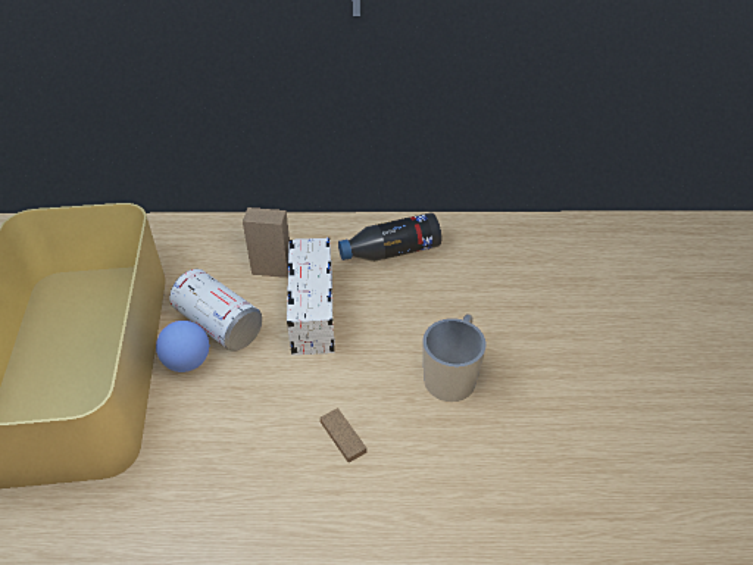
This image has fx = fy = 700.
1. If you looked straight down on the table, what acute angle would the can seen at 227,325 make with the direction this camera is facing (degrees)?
49 degrees
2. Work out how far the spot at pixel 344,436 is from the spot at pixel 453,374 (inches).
6 inches
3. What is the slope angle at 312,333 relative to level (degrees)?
90 degrees
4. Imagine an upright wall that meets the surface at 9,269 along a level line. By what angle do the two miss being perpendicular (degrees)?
90 degrees
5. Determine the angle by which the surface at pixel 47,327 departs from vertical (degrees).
90 degrees
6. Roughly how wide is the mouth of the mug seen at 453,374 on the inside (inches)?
3 inches
